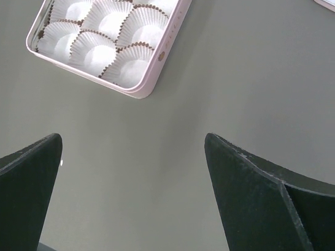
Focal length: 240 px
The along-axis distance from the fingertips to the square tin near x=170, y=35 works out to 185 millimetres.
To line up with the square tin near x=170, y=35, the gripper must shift right.
